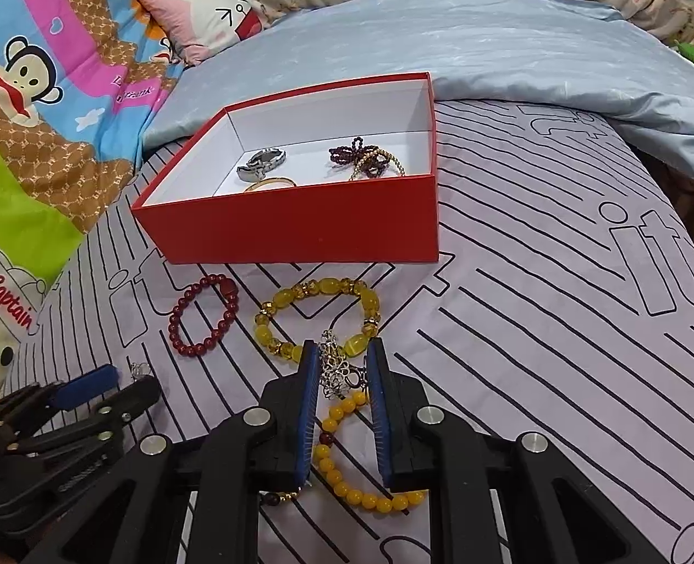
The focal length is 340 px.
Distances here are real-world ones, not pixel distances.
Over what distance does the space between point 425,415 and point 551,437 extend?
0.363 ft

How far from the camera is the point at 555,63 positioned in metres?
0.336

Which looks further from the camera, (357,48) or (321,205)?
(357,48)

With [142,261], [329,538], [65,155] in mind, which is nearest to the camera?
[329,538]

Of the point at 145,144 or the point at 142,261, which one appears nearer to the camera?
the point at 142,261

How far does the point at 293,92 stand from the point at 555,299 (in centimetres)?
30.5

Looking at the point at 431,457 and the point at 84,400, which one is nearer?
the point at 431,457

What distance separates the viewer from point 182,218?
22.2 cm

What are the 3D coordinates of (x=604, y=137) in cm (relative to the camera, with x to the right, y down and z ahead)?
(28.1, -15.2, 26.6)

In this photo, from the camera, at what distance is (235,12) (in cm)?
76.7

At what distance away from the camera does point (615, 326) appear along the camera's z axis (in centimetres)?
15.3

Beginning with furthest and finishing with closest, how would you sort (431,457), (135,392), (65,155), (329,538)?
(65,155)
(135,392)
(329,538)
(431,457)

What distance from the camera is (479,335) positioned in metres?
0.177

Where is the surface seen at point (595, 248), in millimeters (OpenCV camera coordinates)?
(170, -21, 187)

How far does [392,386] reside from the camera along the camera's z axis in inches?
3.52

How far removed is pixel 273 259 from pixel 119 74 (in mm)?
667

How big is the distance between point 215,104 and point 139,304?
33.8cm

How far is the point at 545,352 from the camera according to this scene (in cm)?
15.9

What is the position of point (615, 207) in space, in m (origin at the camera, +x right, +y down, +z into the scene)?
(0.211, -0.056, 0.202)

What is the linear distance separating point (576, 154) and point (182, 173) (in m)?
0.373

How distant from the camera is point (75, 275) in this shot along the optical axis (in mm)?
310

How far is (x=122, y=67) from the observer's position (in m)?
0.521

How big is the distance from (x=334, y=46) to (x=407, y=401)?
24.78 inches
